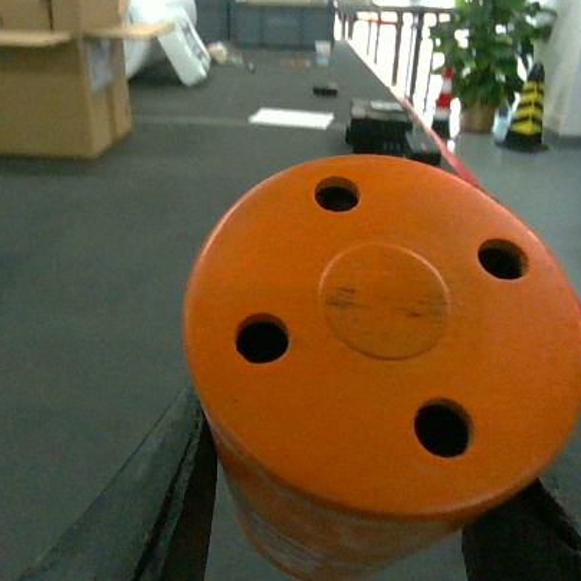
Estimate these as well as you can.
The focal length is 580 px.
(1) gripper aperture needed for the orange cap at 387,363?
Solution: about 4.6 centimeters
